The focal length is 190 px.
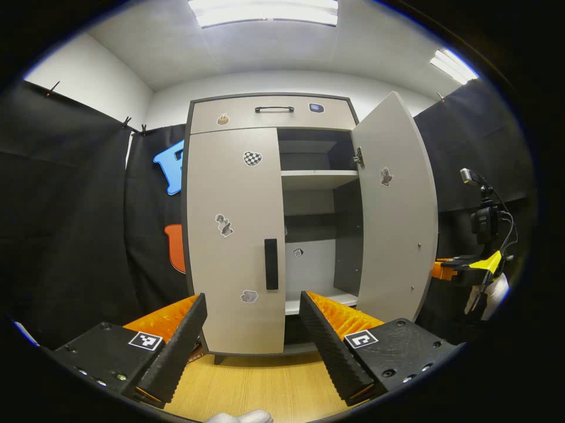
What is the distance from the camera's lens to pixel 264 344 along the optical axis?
0.574ft

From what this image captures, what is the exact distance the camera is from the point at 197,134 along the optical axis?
0.18m

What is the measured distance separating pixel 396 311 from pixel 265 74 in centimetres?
133.6

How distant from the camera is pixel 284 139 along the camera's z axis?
23.7 cm

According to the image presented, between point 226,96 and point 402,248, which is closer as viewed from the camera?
point 402,248

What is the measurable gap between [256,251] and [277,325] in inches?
4.15

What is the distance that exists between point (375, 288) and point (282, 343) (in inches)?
5.23

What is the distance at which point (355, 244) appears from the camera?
23.9 centimetres

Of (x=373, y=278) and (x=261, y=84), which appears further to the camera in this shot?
(x=261, y=84)

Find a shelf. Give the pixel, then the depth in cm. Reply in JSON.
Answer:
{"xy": [318, 178], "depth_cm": 21.9}

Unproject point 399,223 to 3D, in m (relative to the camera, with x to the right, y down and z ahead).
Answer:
(0.107, 0.012, 0.147)

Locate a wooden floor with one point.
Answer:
[252,385]

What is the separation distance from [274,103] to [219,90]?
95.3 centimetres

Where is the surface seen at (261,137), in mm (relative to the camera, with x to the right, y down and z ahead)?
(-21, -93, 194)

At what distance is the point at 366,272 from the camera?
0.20m

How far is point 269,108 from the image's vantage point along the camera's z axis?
0.657ft

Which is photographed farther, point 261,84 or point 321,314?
point 261,84

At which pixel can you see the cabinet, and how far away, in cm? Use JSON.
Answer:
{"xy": [273, 111], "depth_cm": 20.0}

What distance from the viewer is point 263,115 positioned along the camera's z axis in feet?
0.65

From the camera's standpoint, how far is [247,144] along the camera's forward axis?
19.1 cm
